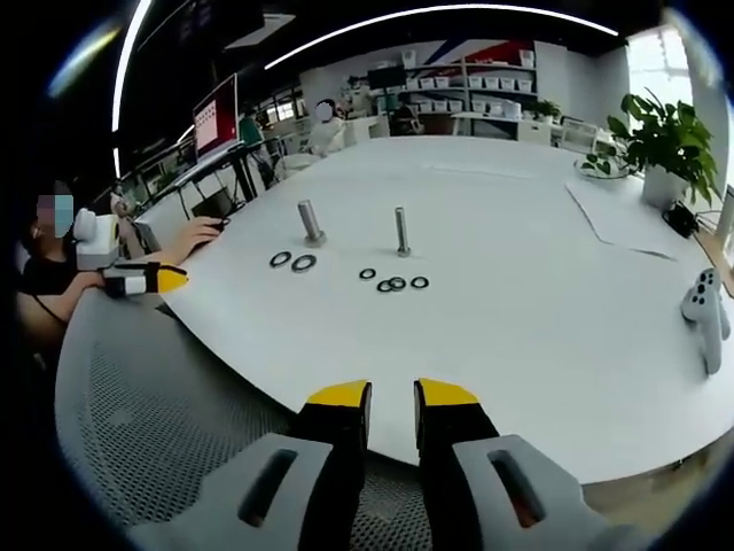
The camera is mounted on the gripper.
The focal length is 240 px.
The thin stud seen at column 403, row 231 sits 277 millimeters from the camera.
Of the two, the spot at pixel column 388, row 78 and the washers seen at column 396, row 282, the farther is the spot at pixel column 388, row 78.
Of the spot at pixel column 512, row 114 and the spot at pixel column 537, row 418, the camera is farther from the spot at pixel column 512, row 114.
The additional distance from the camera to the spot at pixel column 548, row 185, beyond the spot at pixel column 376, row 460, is 300 millimeters.
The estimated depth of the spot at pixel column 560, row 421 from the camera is 113 millimeters.
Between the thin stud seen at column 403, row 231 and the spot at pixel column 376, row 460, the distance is 231 millimeters.
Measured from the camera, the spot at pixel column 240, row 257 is 369 millimeters away.
